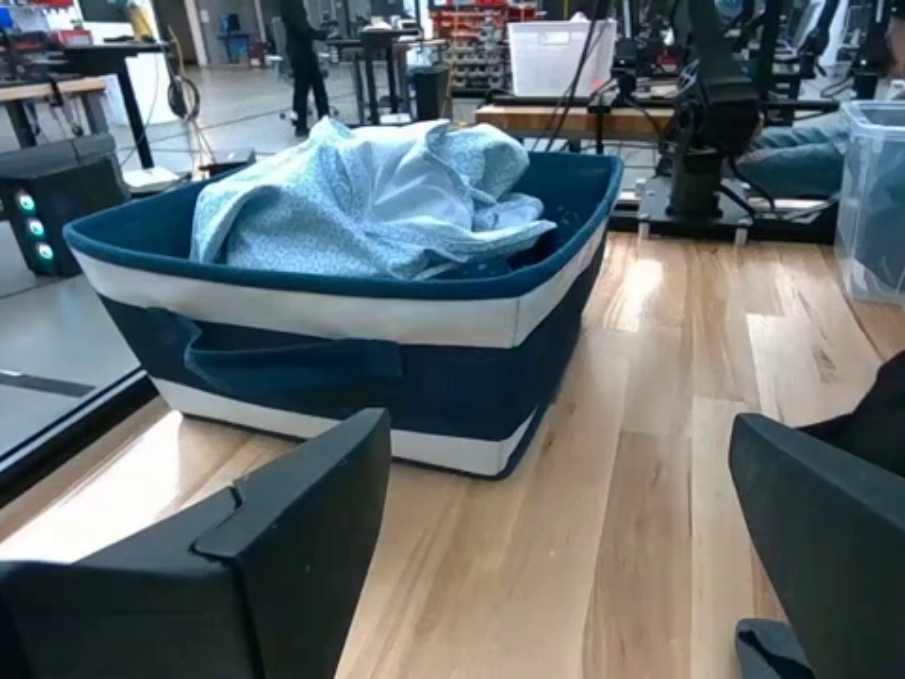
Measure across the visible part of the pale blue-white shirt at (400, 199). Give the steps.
True size ≈ 23.1 cm
Edge pixels: (198, 199), (538, 199)
Size in the image = 538 - 198 = 340 px
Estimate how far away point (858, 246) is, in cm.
53.6
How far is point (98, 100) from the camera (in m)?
3.298
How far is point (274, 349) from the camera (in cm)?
29.0
